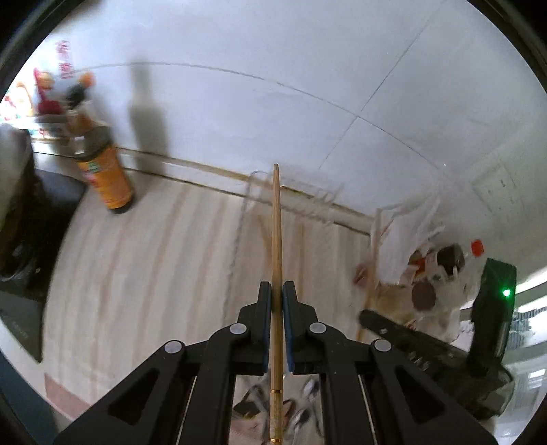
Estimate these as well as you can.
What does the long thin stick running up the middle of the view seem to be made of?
Wood
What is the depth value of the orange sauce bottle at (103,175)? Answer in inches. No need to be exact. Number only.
8
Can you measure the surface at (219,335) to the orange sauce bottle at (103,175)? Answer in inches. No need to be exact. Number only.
11
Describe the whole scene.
A wide-angle view looks down on a pale countertop against a light wall, with a black gripper reaching in from the bottom. A white container sits in the middle behind a long thin stick, and bottles and other kitchen items stand to the left and right. Dark, shiny objects and part of the floor show at the left edge.
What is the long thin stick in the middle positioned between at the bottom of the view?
The two black gripper fingers
